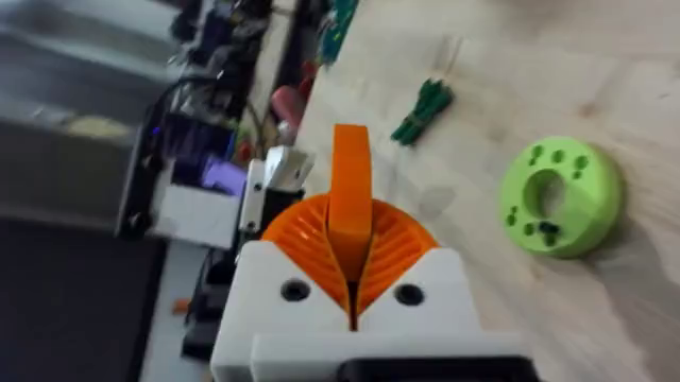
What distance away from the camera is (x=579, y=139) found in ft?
0.951

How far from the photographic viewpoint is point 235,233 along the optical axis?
15.79 inches

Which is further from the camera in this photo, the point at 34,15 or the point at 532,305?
the point at 34,15

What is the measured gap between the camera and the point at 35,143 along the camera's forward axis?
2407 mm

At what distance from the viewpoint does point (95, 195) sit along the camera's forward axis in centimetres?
242.5

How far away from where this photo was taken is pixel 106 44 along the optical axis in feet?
9.420

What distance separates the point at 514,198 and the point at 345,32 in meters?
0.690

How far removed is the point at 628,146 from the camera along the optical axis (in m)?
0.256

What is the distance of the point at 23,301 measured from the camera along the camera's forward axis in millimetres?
1528

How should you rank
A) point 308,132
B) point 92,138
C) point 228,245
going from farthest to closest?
point 92,138, point 308,132, point 228,245

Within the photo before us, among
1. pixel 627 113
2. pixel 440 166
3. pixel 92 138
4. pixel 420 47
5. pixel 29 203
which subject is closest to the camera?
pixel 627 113

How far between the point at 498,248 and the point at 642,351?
0.127 metres

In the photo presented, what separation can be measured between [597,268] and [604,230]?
0.027 metres

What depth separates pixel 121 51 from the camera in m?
2.908

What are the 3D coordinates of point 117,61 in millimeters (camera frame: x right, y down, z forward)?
(-1697, -933, 2898)

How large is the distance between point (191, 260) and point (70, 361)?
0.657m

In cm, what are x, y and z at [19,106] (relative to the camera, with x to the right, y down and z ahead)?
(-206.9, -50.4, 247.0)

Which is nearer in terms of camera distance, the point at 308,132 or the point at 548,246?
the point at 548,246

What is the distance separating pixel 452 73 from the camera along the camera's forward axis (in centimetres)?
46.0

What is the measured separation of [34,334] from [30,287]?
0.688 ft

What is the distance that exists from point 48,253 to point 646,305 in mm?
2094

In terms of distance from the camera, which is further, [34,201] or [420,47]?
[34,201]

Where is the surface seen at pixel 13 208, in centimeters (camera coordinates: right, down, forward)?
(-186.3, 12.9, 218.1)
